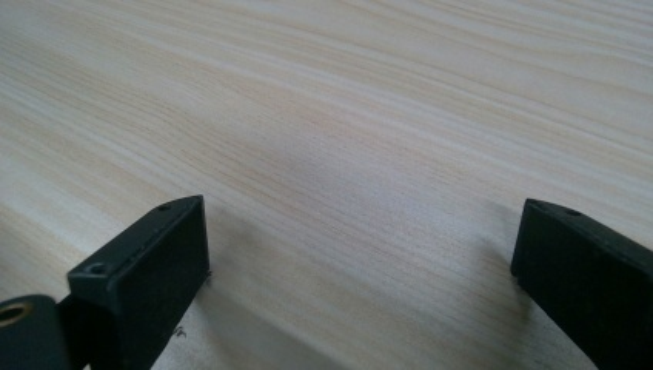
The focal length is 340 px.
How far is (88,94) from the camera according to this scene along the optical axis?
0.131 meters

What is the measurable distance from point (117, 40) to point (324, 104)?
0.097m

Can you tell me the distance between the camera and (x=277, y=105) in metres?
0.129

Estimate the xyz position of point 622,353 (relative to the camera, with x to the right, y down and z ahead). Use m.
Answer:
(0.055, 0.031, 0.061)

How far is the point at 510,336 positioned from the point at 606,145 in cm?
8.2

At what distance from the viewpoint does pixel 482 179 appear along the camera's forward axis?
0.115 meters

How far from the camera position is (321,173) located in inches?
4.55

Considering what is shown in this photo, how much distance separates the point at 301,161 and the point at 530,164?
0.081 metres

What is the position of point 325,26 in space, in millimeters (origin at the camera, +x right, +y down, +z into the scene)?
(0, -71, 150)

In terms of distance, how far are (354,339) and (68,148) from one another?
11.8cm

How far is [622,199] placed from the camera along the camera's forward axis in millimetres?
112

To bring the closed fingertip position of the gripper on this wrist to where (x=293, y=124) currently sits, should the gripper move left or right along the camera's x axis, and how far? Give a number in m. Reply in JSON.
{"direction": "left", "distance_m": 0.021}

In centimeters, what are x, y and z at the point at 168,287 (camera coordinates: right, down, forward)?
(-3.1, 2.0, 6.5)

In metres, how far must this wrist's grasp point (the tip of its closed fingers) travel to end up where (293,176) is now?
0.022

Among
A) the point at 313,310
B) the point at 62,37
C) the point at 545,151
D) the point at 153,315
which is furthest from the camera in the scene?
the point at 62,37

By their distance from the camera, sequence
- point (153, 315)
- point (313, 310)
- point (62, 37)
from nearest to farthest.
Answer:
1. point (153, 315)
2. point (313, 310)
3. point (62, 37)

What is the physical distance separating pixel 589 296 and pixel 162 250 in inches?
3.32

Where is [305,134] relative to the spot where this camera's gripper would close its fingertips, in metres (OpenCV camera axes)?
(-0.016, -0.025, 0.011)

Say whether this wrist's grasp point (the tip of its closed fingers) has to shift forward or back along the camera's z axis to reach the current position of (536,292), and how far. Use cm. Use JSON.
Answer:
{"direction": "back", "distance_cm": 3.0}

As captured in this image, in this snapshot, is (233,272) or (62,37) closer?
(233,272)

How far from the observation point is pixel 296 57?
0.141 meters

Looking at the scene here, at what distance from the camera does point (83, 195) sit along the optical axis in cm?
11.1

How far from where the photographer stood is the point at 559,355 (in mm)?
91

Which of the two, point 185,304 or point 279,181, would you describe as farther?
point 279,181

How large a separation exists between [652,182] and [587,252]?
0.260 feet

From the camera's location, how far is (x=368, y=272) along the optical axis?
0.329 ft
